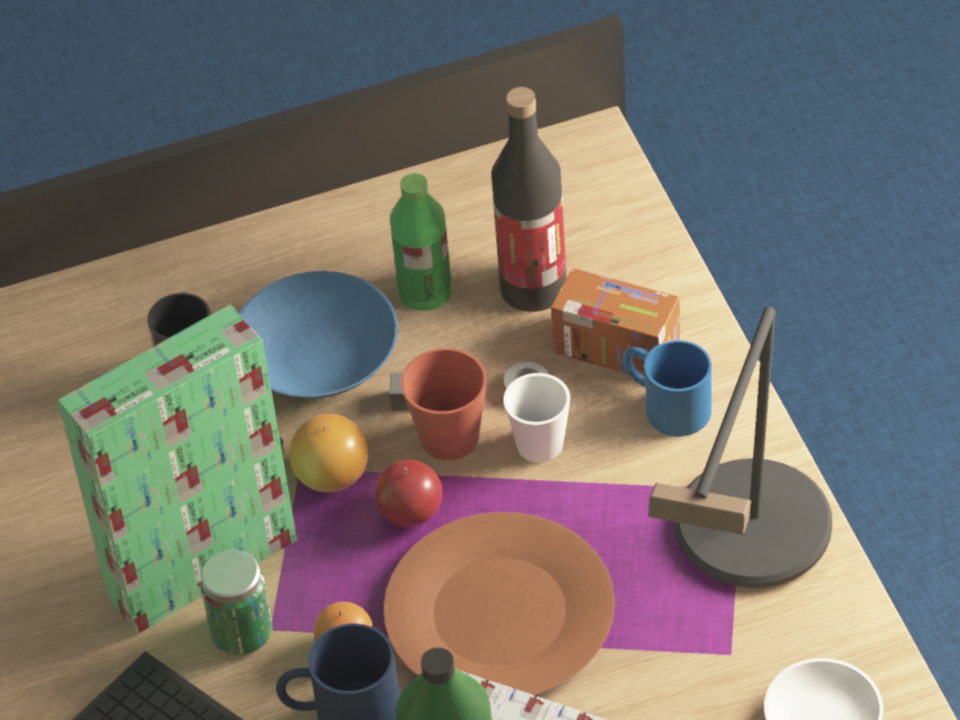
1. Is the separation between the plate at pixel column 502, row 600 and the camera under 20 ft? Write 1 for yes and 0 for no.
1
2. how about pixel column 541, row 660, is it farther than 5 ft from the camera
Write 1 for yes and 0 for no.
1
3. Say the depth of the jar at pixel column 235, row 602. Use feet.
I'd estimate 10.2 ft.
4. What's the distance to the box at pixel column 179, row 464 from the camera position? Use feet.
Maybe 10.1 ft.
5. Need the closer of pixel column 743, row 318 and pixel column 158, row 305 to the camera.
That would be pixel column 158, row 305.
6. Which of pixel column 756, row 542 and pixel column 924, row 485 is at the greater distance from the camera?
I'd go with pixel column 924, row 485.
7. Camera-to-pixel column 518, row 690 range? Use feet.
I'd say 10.0 ft.
8. Report the depth value at pixel column 514, row 374. Use feet.
Somewhere near 11.1 ft.
